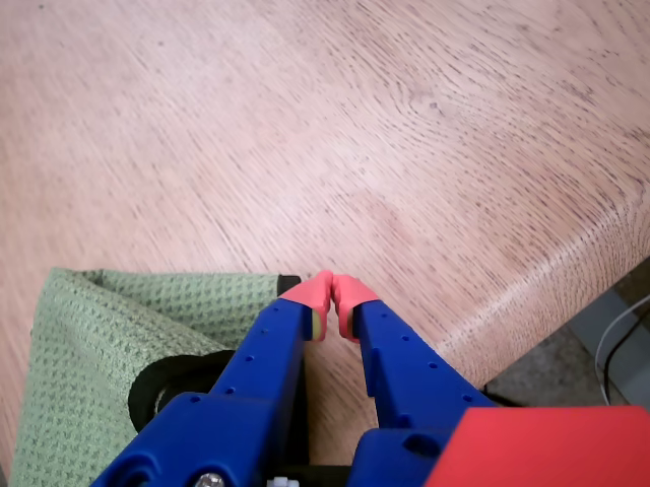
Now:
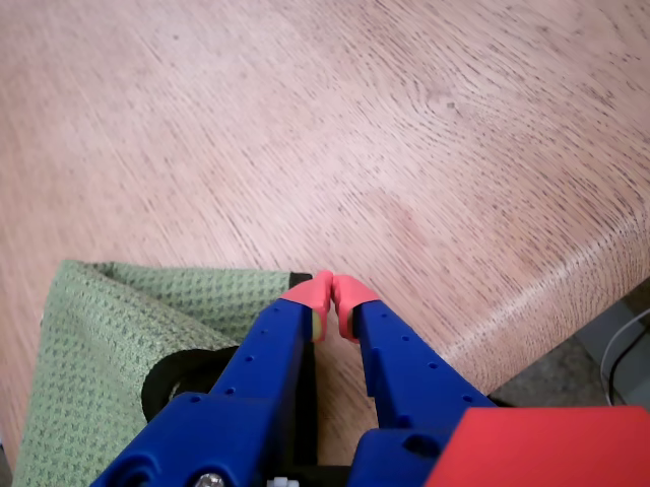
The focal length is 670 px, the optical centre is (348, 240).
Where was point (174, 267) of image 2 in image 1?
[163, 273]
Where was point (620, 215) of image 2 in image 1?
[601, 209]
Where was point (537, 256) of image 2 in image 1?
[521, 252]
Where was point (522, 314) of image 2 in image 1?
[508, 309]
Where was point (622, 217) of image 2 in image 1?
[603, 211]
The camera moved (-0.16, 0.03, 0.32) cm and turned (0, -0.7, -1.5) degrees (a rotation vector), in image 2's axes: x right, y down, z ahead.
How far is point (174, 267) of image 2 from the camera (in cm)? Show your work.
Same point in image 1: (163, 273)
Lens distortion: small
Corrected for the turn = (163, 273) rotated by (0, 0.7, 1.5) degrees = (171, 268)
Parallax in x = 171 - 174 = -3 px, too small to triangulate
Depth by eye ≈ 25.3 cm
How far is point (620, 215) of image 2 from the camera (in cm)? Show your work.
Same point in image 1: (601, 209)
Lens distortion: too large to triangulate
Depth by eye ≈ 21.7 cm
